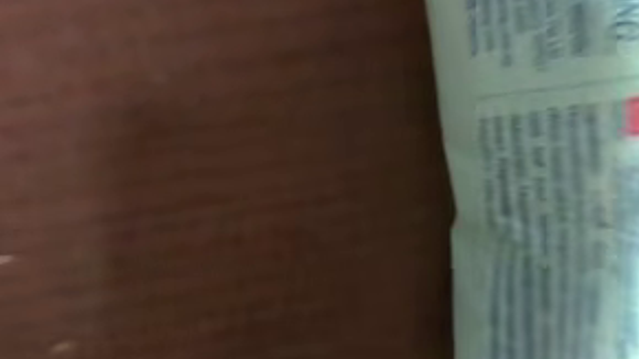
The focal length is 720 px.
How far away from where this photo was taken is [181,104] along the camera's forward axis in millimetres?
118

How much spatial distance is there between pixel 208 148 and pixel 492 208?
0.047 metres

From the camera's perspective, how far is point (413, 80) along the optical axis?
119mm

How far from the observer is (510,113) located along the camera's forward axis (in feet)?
0.320

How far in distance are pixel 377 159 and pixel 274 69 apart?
0.073 ft

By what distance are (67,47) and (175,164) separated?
0.025 m

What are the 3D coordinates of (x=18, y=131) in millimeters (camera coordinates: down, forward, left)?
(-8, 117, 48)

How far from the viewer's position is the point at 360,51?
0.390ft

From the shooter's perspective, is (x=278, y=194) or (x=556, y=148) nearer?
(x=556, y=148)

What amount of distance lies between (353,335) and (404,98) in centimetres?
4.0

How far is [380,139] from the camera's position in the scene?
11.8 centimetres

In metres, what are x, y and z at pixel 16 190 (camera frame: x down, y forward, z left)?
(0.002, 0.117, 0.049)

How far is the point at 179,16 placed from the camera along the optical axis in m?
0.119

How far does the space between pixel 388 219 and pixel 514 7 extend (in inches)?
1.53

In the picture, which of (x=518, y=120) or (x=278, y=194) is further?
(x=278, y=194)

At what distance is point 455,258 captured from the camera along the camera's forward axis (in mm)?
106

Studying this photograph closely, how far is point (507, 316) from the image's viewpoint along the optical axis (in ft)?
0.330

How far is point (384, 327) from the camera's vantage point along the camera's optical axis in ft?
0.382

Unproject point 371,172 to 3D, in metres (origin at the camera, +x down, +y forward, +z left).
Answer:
(-0.001, 0.118, -0.009)
